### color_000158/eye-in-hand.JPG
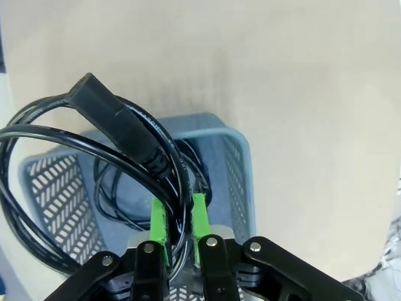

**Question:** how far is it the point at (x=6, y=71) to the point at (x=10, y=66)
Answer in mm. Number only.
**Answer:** 12

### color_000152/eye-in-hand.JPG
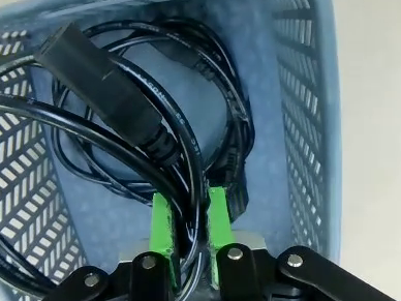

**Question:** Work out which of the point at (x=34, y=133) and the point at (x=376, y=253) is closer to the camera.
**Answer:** point at (x=34, y=133)

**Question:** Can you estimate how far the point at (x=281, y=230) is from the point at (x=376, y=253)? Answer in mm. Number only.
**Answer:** 110

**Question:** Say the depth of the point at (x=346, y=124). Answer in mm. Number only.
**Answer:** 294

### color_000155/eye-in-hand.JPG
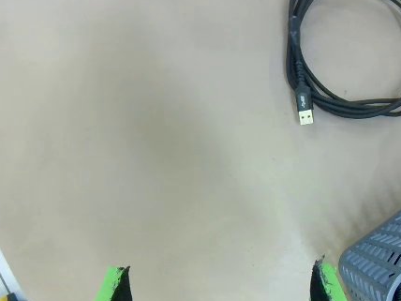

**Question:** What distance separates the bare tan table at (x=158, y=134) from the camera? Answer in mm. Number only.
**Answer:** 316

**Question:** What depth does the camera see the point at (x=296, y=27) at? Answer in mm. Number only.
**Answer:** 300

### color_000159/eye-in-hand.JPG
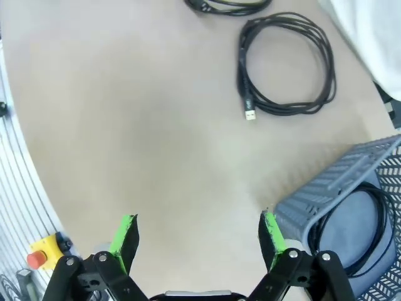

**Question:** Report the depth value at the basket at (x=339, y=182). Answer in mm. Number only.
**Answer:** 229

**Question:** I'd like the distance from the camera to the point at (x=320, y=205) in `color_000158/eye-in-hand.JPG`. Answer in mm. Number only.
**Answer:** 395

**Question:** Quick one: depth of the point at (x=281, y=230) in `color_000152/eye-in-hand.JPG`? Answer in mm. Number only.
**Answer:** 335

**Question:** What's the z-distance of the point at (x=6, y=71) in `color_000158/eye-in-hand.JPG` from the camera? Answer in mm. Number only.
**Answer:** 310

